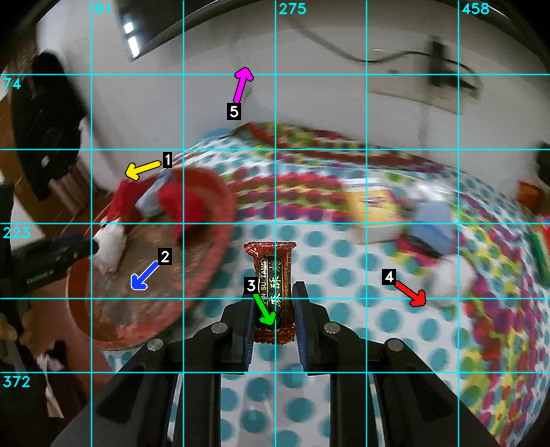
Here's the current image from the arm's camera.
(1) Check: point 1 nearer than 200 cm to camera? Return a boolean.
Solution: true
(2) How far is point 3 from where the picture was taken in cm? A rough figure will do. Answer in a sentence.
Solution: Its depth is about 10 cm.
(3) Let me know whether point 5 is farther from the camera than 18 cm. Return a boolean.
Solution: true
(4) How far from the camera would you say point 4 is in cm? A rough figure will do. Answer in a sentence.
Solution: It's about 17 cm away.
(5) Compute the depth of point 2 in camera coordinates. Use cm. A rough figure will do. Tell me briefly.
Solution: Somewhere near 24 cm.
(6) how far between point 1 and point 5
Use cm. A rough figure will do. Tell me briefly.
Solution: About 111 cm, straight-line.
